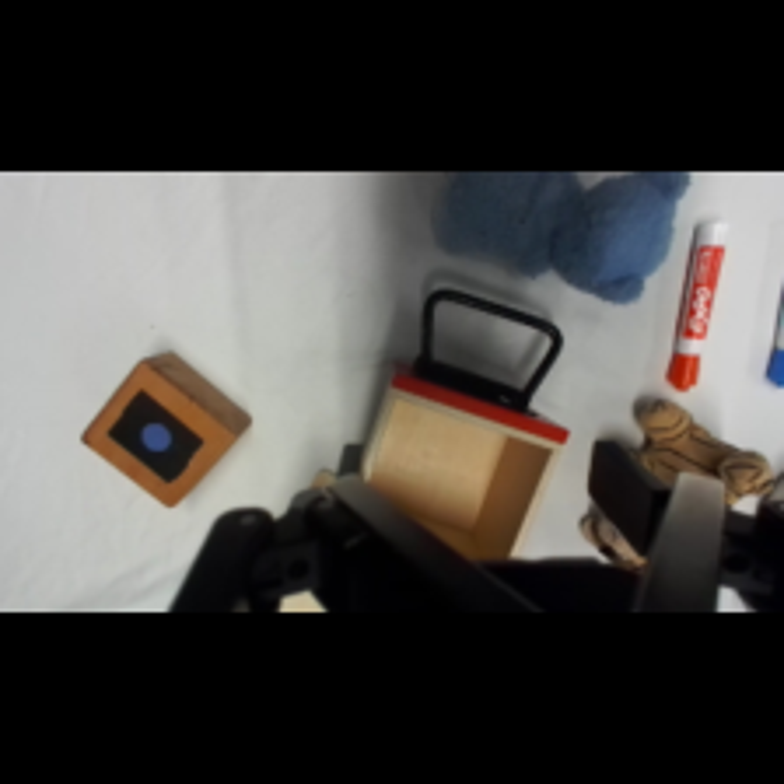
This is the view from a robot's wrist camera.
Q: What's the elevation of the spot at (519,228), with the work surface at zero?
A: It's 0.043 meters up.
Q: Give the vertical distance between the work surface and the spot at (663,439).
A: Its height is 0.023 meters.
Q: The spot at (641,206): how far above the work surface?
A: Its height is 0.086 meters.
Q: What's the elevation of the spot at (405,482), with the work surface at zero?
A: It's 0.020 meters up.
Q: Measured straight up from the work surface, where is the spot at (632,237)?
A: Its height is 0.085 meters.
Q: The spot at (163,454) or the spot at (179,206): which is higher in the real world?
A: The spot at (163,454) is higher.
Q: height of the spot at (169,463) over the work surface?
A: It's 0.037 meters up.
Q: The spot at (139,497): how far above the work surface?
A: It's 0.000 meters up.
